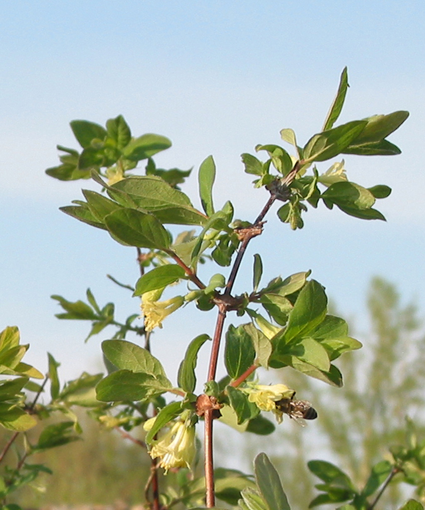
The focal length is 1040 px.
For this image, determine the depth of pixel (169, 271).
A: 335 mm
B: 222 mm
A
camera to the shaded leaf located at (131, 386) distance pls
A: 153 mm
B: 334 mm
C: 71 mm
B
More than 150 mm between the camera and the twig located at (216, 353)?
A: Yes
B: No
A
Please give distance of the shaded leaf located at (131, 386) from the twig located at (216, 353).
A: 64 mm
B: 31 mm
B
